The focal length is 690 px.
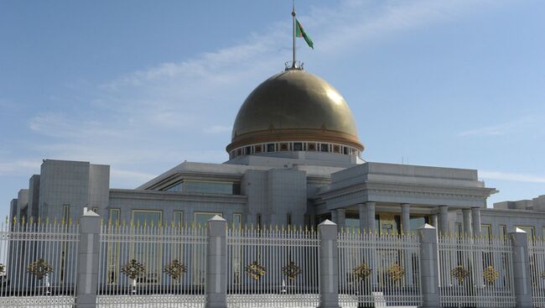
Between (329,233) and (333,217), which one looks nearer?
(329,233)

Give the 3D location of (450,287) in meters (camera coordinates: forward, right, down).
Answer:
(27.75, 7.14, 5.35)

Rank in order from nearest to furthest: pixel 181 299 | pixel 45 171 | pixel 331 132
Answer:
pixel 181 299 → pixel 45 171 → pixel 331 132

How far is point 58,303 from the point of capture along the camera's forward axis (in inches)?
810

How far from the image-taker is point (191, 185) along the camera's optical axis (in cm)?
4988

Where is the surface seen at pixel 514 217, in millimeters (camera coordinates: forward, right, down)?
(56688, 19812, 5219)

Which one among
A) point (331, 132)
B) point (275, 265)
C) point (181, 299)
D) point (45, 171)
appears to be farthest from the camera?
point (331, 132)

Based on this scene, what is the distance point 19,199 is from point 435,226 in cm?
2993

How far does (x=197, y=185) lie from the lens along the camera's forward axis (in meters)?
50.1

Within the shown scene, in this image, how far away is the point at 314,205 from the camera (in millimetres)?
49812

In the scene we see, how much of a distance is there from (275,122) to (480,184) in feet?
56.8

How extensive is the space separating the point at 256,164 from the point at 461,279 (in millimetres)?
26023

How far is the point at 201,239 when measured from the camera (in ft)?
76.5

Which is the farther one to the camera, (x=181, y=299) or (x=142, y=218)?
(x=142, y=218)

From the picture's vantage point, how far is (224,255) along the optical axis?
2278cm

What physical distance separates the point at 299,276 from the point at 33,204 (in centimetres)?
1976

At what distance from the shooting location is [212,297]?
22359mm

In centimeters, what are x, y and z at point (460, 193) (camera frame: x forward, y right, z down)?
(4553, 1238, 259)

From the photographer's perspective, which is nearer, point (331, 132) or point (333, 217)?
point (333, 217)

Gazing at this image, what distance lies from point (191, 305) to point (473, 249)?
39.4 feet

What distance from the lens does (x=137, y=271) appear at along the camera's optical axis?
25.5 metres

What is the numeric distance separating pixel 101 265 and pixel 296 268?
17.2 meters

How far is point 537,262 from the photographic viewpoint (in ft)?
94.0
